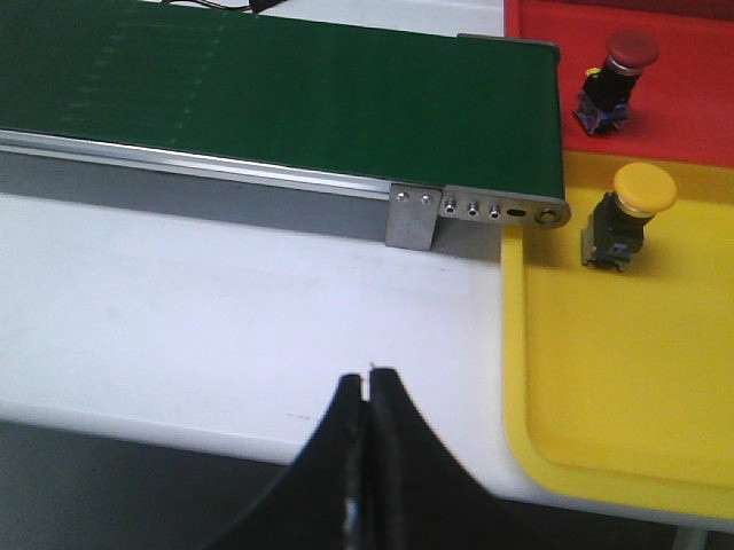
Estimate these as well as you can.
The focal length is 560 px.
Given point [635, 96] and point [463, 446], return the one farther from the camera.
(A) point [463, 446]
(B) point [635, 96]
B
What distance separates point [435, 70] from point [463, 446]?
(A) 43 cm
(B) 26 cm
B
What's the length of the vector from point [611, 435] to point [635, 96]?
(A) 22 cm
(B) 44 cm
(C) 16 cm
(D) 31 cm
D
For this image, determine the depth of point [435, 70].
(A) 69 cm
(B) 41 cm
B
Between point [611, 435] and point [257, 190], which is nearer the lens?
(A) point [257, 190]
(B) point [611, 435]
B
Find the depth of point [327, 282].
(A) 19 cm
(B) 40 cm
B
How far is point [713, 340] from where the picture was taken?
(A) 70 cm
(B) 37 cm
B
